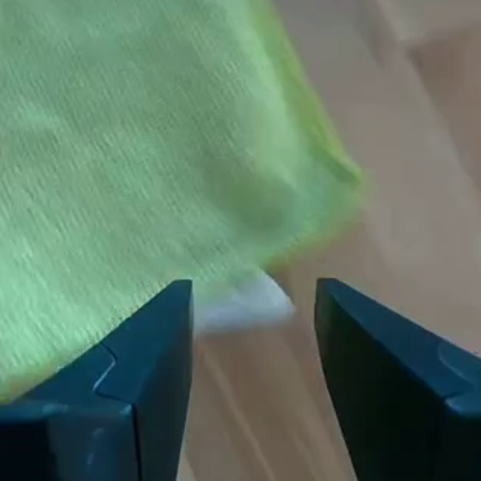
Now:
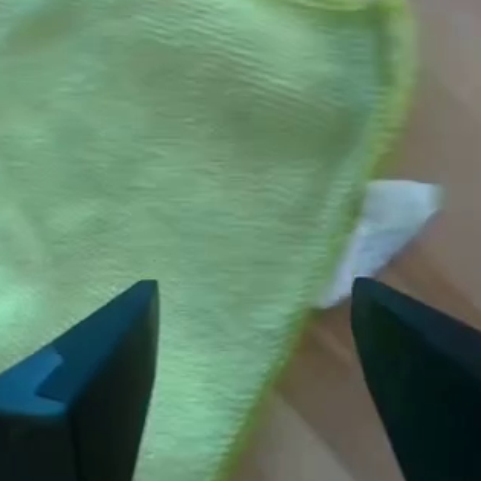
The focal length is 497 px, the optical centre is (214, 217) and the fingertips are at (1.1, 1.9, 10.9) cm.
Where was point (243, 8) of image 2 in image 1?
[269, 88]
